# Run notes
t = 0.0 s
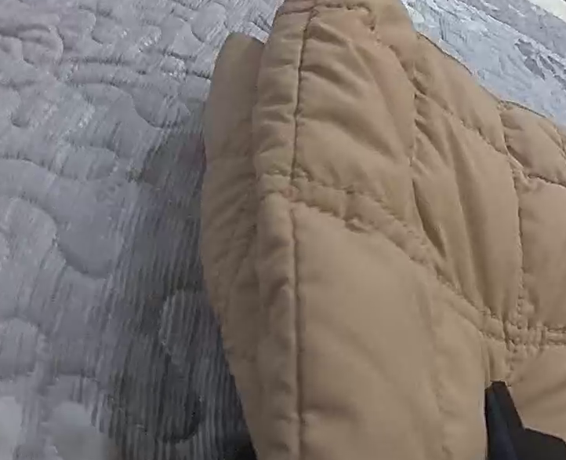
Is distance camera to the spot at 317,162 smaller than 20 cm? yes
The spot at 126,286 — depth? 12.2 cm
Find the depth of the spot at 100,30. 18.6 cm
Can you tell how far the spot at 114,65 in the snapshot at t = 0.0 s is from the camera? 17.4 cm
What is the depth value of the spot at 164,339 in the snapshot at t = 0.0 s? 11.7 cm
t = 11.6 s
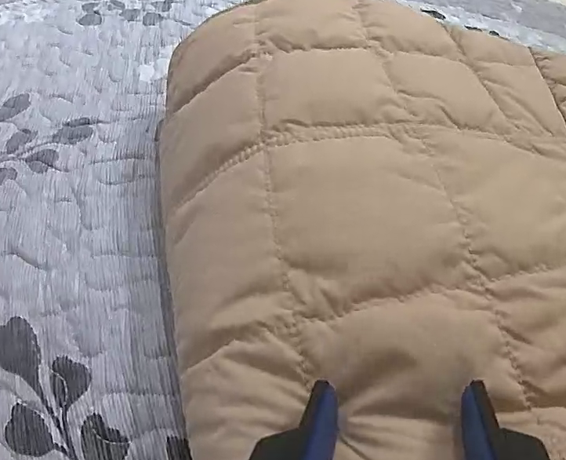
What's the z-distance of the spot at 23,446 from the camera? 14.4 cm
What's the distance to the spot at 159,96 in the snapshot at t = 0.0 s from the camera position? 16.9 cm
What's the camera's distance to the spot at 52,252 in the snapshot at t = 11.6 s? 19.9 cm
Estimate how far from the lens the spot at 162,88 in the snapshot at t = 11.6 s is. 28.7 cm
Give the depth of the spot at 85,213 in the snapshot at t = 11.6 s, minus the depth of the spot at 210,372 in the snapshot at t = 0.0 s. 10.2 cm
